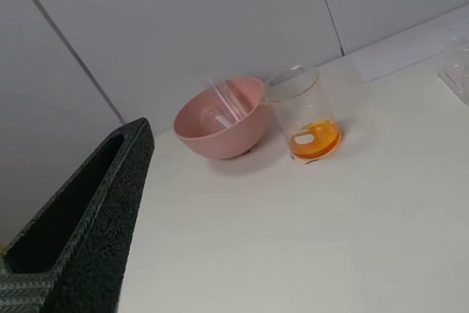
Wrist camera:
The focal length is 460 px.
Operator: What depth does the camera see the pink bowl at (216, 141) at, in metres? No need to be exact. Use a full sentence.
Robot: The pink bowl at (216, 141) is at a depth of 0.63 metres.
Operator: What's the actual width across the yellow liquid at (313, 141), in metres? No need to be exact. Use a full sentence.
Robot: A grasp on the yellow liquid at (313, 141) requires a jaw opening of about 0.07 metres.
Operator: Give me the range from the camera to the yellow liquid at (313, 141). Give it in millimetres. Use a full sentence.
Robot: Seen from the camera, the yellow liquid at (313, 141) lies at a depth of 602 millimetres.
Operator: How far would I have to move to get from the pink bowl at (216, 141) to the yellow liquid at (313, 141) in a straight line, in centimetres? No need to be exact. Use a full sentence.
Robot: Measured in 3D, the distance from the pink bowl at (216, 141) to the yellow liquid at (313, 141) is 14 centimetres.
